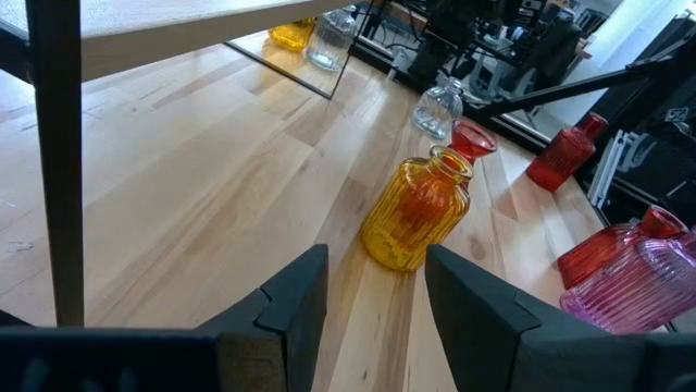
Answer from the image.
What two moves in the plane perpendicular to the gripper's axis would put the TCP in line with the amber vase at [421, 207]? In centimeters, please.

Move the gripper 3.9 centimeters to the right and 3.5 centimeters down.

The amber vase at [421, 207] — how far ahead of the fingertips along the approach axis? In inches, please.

About 5.3 inches.

